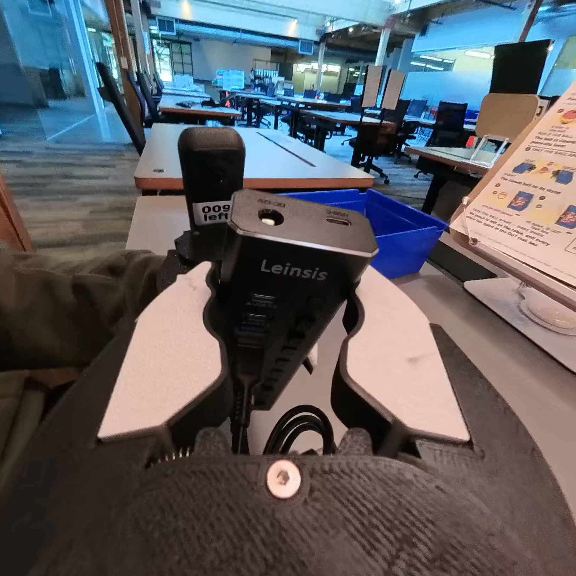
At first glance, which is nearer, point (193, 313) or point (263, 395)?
point (193, 313)

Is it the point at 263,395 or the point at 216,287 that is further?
the point at 263,395

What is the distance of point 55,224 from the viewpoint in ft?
6.880

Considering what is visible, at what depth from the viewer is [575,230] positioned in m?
0.359

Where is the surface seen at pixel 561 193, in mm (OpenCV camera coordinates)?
(362, -126, 380)

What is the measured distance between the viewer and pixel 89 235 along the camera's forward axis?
201.8 cm

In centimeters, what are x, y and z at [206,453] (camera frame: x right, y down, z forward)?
(-1.6, 3.3, 5.7)

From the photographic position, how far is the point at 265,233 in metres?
0.086

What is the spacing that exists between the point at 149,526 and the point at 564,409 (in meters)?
0.453

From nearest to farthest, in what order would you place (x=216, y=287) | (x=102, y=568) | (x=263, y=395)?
(x=102, y=568) → (x=216, y=287) → (x=263, y=395)

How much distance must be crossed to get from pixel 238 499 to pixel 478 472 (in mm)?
46

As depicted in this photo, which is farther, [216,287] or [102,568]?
[216,287]

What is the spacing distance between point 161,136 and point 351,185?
3.097 ft

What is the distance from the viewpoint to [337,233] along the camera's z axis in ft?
0.310

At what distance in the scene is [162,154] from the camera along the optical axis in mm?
989

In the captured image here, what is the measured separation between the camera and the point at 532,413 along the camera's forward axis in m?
0.324

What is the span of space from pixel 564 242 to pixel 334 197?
0.370 metres

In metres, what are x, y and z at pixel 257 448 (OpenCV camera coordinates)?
(-0.028, 0.145, 0.262)

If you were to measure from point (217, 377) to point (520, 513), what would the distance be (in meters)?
0.064

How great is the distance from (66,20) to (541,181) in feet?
23.683

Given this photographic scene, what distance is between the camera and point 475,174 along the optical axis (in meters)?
1.949

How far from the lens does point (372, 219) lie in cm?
64.4

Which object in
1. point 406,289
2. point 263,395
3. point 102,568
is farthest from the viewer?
point 406,289
